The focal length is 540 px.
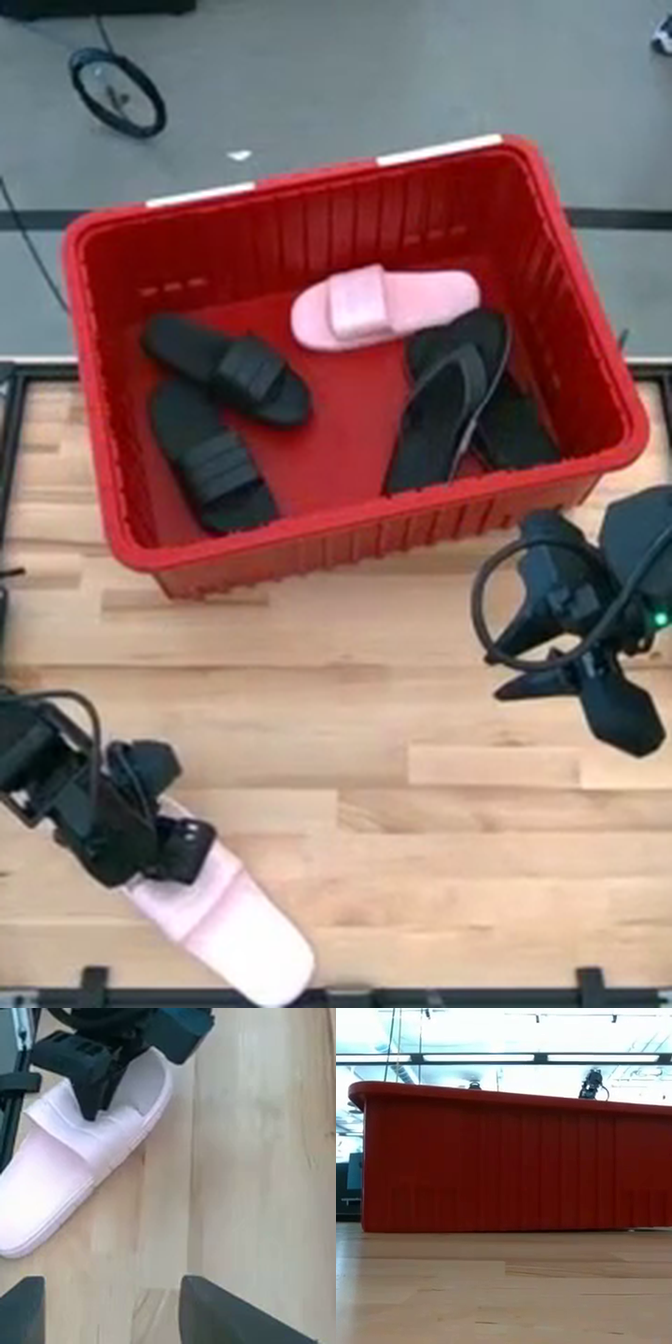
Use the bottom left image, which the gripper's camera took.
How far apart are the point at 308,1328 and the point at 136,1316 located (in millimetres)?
142

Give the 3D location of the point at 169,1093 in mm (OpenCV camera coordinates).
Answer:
(-1, -83, 553)

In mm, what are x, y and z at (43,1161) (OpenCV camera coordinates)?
(-128, -15, 536)

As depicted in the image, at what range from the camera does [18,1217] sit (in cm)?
51.4

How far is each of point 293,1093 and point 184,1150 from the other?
0.12m

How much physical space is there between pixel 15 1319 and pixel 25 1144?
1.613ft

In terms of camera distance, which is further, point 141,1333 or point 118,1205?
point 118,1205

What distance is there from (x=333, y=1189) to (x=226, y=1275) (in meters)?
0.12

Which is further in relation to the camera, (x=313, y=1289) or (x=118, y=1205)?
(x=118, y=1205)

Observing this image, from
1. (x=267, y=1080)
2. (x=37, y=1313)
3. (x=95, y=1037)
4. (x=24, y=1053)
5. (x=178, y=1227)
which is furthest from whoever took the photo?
(x=24, y=1053)

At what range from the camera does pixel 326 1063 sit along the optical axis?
1.897 ft

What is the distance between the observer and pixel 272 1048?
0.60 metres

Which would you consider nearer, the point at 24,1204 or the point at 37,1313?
the point at 37,1313

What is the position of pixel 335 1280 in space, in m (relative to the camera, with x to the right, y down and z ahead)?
(0.135, 0.087, 0.470)

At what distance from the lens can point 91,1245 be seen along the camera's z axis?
516 millimetres

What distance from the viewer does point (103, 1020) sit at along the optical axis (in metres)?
0.43

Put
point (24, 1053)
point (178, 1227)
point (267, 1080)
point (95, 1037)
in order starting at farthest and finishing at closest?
point (24, 1053)
point (267, 1080)
point (178, 1227)
point (95, 1037)

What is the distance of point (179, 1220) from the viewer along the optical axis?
0.52 meters

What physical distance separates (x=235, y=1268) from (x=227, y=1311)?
404 mm

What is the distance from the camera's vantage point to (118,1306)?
1.583ft

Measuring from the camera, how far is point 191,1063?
0.61 metres

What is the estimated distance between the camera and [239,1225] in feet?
1.66
